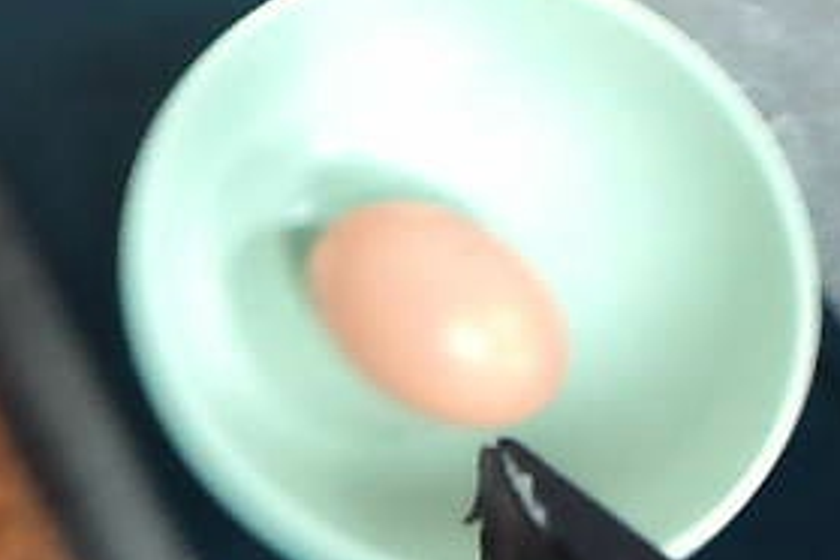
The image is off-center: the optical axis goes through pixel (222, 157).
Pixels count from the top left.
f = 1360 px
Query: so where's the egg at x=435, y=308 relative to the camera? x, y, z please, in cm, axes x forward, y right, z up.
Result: (29.9, 4.6, -3.3)
